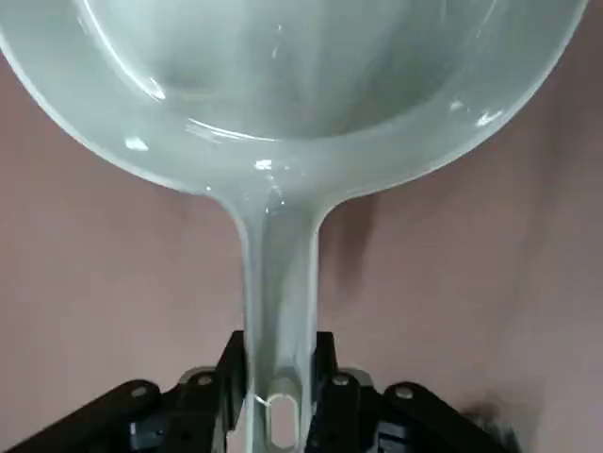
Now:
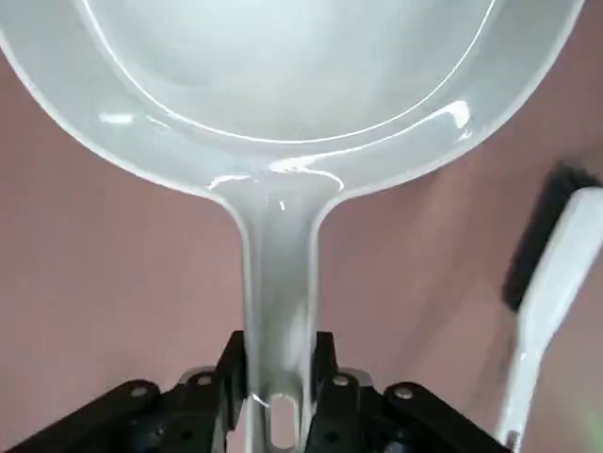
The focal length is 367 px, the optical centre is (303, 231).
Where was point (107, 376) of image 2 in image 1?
out of view
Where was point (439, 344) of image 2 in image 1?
out of view
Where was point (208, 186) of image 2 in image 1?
moved
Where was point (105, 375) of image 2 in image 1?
out of view
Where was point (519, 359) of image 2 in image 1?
out of view
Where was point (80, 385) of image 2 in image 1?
out of view
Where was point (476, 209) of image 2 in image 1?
out of view
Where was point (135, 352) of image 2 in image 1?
out of view
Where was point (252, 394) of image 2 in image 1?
moved
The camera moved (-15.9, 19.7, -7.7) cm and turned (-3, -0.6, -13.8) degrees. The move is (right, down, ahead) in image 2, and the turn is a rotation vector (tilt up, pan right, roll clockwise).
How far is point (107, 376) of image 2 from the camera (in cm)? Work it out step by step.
In image 1: out of view, so can't triangulate
Depth by eye: about 53.7 cm
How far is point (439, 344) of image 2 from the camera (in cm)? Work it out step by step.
In image 1: out of view, so can't triangulate
Depth by eye: about 42.1 cm
